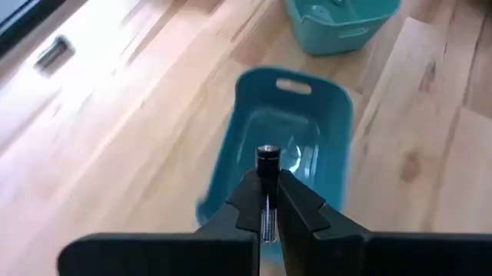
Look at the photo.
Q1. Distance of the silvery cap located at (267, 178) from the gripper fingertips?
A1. 0.6 in.

